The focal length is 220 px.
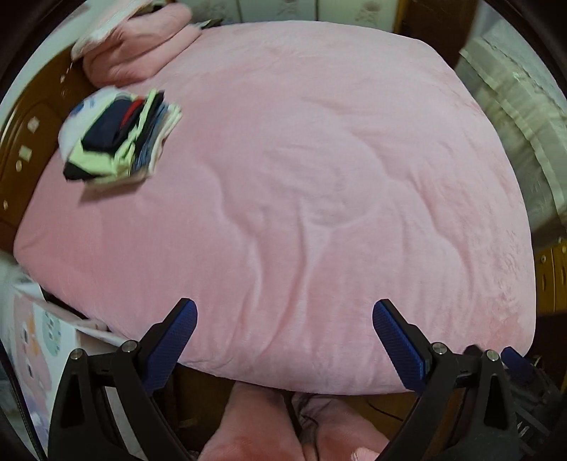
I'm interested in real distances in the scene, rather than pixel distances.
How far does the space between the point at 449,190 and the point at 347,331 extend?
1.355ft

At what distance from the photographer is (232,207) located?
441 mm

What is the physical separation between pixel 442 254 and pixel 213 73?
973 mm

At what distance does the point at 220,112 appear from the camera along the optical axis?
55.2 centimetres

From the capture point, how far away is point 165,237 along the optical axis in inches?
16.95

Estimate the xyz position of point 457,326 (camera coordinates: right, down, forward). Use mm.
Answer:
(359, 172, 320)

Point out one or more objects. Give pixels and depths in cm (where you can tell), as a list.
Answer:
- pink blanket (301,195): 43.7 cm
- wooden headboard (25,142)
- folded pink quilt (138,46)

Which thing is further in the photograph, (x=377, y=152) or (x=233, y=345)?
(x=377, y=152)

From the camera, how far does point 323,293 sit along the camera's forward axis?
373 millimetres

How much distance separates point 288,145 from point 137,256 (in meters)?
0.431

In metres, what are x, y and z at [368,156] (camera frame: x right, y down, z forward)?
(0.199, -0.198, 0.459)

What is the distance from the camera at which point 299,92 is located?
21.93 inches

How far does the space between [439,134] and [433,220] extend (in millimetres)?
317

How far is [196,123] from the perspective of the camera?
21.59 inches

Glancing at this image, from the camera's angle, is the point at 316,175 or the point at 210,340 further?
the point at 316,175

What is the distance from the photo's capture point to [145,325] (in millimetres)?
371

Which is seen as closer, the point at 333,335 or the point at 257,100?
the point at 333,335

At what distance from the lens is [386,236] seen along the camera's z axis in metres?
0.396
